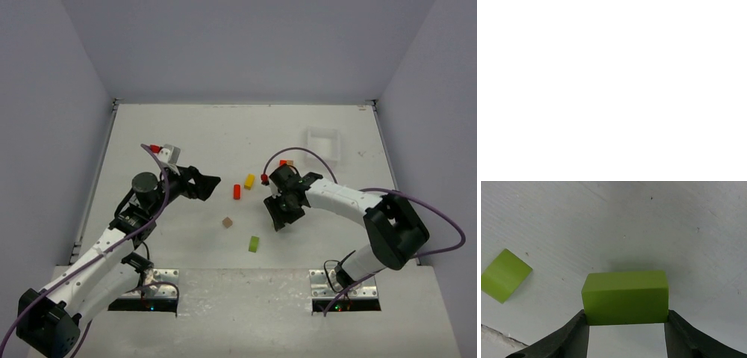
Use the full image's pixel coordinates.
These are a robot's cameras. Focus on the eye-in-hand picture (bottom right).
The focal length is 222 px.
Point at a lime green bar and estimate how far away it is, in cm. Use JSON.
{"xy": [625, 297], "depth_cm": 13.2}
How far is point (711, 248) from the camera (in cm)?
14.3
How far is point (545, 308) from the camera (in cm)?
19.8
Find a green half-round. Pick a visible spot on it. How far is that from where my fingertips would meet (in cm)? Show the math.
Where the fingertips would meet: at (628, 310), depth ≈ 14.9 cm
Green half-round: at (503, 274), depth ≈ 16.8 cm
Forward = object depth - fingertip depth = 16.8 - 14.9 = 1.9 cm
Right of the fingertips ≈ -9.6 cm
Down from the fingertips ≈ -2.5 cm
Straight-line distance = sqrt(forward^2 + right^2 + down^2) = sqrt(1.9^2 + (-9.6)^2 + (-2.5)^2) = 10.1 cm
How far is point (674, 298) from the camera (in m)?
0.170
